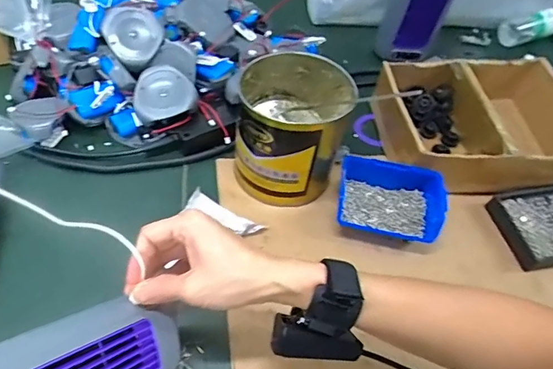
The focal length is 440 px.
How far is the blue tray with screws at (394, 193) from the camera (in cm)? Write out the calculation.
Opposite edges: (338, 191), (448, 210)
Actual size ≈ 12.7 cm
Size in pixels = sqrt((448 - 338)^2 + (210 - 191)^2) = 112 px
Distance = focal length * actual size / size in pixels = 440 * 12.7 / 112 = 49.9 cm
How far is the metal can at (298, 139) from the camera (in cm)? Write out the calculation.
Opposite edges: (296, 51), (296, 206)
Actual size ≈ 17.8 cm
Size in pixels = 206 - 51 = 155 px
Distance = focal length * actual size / size in pixels = 440 * 17.8 / 155 = 50.5 cm
